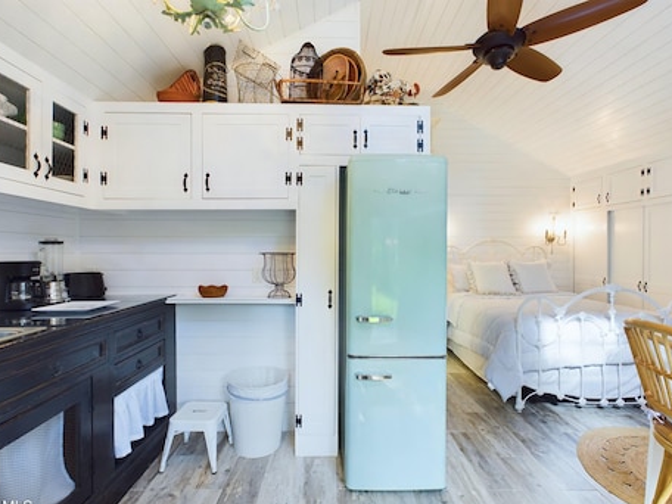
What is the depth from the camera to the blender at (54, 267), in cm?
226.4
